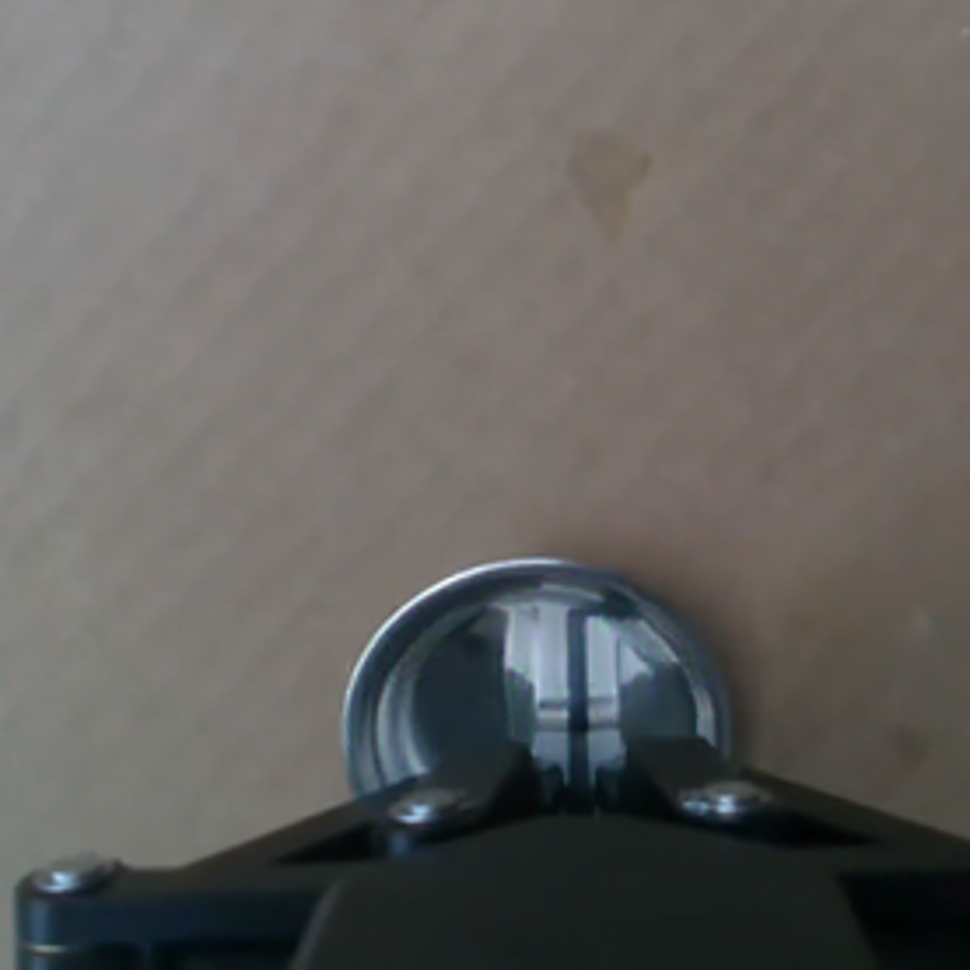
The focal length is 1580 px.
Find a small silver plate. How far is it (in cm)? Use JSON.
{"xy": [523, 614], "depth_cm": 24.4}
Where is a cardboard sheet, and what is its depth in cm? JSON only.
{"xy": [765, 159], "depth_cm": 22.9}
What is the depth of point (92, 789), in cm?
26.0
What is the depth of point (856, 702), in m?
0.26
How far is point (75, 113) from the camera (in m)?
0.22
